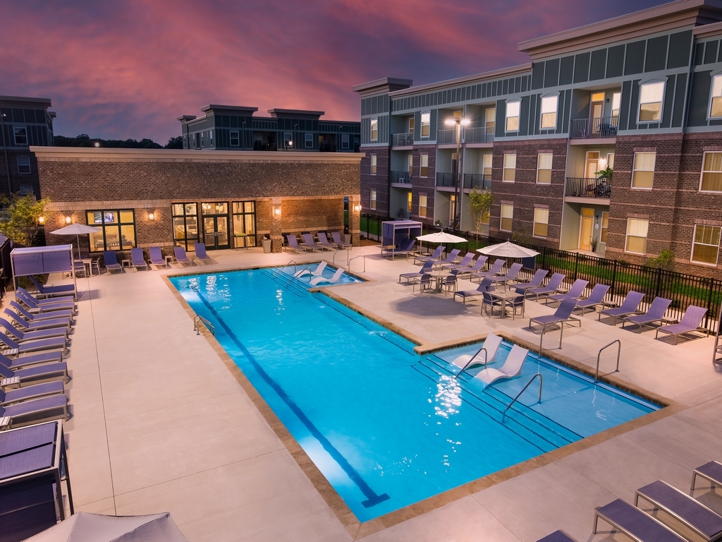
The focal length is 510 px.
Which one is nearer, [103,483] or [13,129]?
[103,483]

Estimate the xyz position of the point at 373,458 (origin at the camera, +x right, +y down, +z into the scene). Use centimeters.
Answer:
(23, 342, 927)

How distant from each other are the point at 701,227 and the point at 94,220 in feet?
87.3

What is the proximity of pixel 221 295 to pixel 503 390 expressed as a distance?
12.2 m

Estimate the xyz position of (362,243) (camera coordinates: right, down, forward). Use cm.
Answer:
(11, -169, 3161)

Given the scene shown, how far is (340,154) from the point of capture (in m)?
30.7

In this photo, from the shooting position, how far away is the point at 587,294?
744 inches

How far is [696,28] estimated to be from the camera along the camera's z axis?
19484mm

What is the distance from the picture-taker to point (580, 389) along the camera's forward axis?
1177 cm

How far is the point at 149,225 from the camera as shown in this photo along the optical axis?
25.2 m

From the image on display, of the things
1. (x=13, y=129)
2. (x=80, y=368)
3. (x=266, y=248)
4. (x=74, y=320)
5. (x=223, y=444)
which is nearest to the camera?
(x=223, y=444)

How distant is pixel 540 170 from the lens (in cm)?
2756

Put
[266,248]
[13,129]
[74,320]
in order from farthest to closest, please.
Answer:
[13,129], [266,248], [74,320]

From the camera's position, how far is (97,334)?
47.6 ft

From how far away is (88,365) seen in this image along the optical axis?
12.3 metres

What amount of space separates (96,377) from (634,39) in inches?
950

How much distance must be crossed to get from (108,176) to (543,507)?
76.3 ft

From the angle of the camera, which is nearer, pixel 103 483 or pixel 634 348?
pixel 103 483

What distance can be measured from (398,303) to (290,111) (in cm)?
4640

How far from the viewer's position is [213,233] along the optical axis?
94.7 ft

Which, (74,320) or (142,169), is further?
(142,169)

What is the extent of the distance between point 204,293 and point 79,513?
16196 millimetres

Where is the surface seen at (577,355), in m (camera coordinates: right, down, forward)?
(5.67, 2.20, 13.25)
